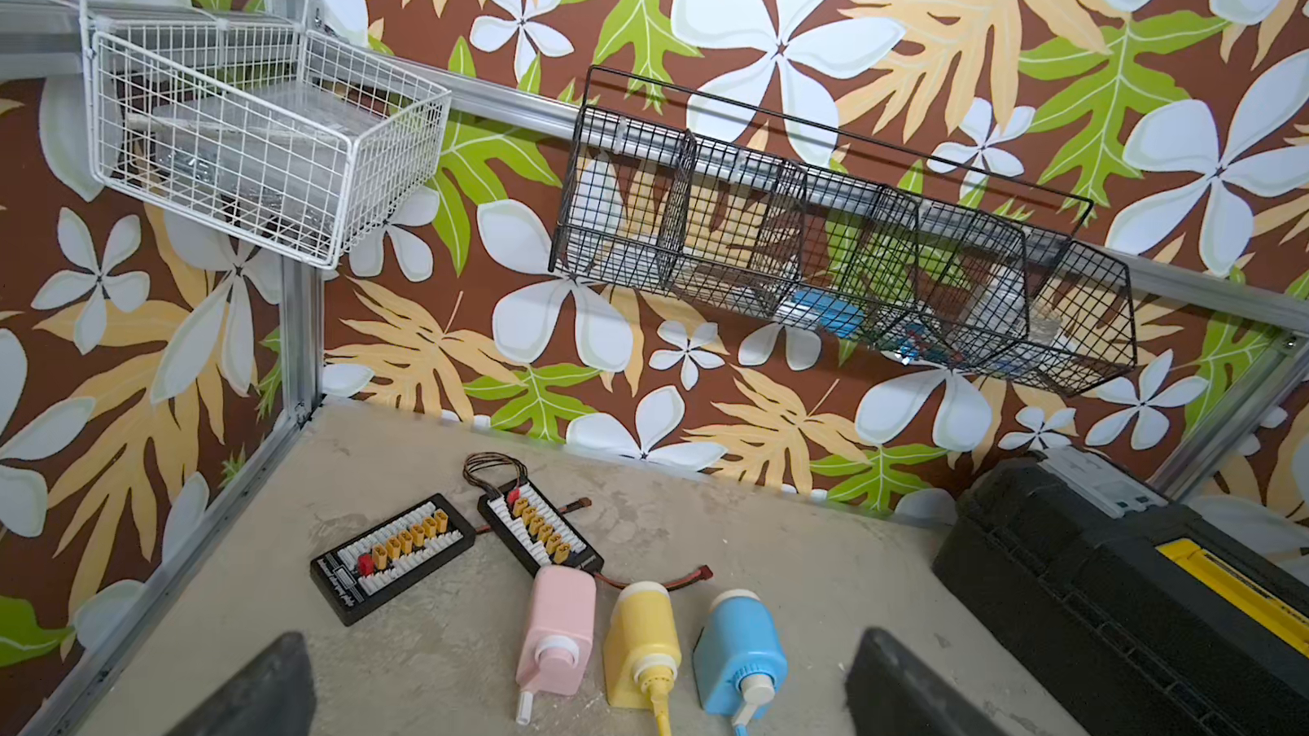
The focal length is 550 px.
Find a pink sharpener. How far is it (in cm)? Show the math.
Location: (558, 640)
Edge pixels: (523, 642), (590, 655)
Size in pixels = sqrt((590 - 523)**2 + (655 - 642)**2) = 68 px
Real size ~ 5.4 cm
Depth = focal length * real size / size in pixels = 550 * 5.4 / 68 = 43.7 cm
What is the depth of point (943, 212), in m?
0.592
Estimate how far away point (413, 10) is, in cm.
55.3
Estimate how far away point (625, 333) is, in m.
0.710
